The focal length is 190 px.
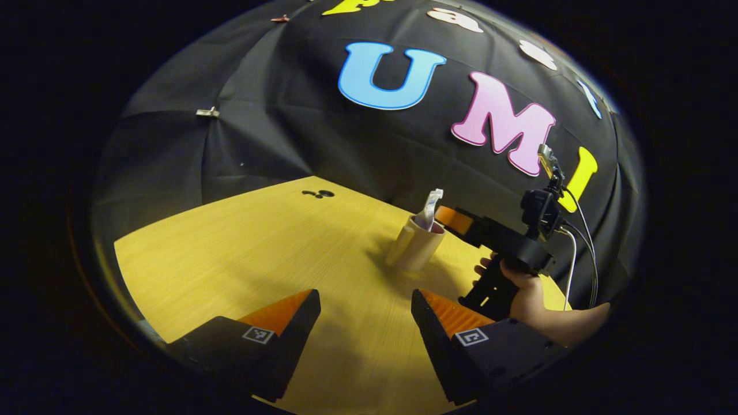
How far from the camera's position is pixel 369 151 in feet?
1.911

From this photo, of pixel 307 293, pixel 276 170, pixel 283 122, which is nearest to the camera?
pixel 307 293

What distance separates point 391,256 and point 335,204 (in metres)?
0.269

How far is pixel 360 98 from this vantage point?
47.8 centimetres

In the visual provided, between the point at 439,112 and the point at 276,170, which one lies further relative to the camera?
the point at 276,170

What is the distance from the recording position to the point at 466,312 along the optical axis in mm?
97

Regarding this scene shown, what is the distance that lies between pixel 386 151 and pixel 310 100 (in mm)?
350

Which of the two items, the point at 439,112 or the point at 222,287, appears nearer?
the point at 222,287

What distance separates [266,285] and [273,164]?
1.896ft

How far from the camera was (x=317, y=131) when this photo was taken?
57.6 centimetres

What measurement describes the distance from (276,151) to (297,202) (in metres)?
0.316

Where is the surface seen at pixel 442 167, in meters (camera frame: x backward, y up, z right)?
(-0.535, 0.163, 0.232)

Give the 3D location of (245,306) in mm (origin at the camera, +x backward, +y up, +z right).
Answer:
(-155, -126, -147)

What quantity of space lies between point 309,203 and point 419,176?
355 millimetres

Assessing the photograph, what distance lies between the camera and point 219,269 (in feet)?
0.600

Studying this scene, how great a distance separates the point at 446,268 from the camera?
1.215 feet

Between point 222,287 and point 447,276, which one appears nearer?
point 222,287

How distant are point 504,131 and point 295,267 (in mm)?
666

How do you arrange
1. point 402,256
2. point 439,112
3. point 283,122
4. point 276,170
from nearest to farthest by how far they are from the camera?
1. point 402,256
2. point 439,112
3. point 283,122
4. point 276,170

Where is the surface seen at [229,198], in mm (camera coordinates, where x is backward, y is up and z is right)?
(-347, 39, -332)

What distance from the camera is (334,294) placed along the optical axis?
0.230 meters

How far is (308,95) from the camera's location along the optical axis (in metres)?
0.503

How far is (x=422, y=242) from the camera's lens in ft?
1.005
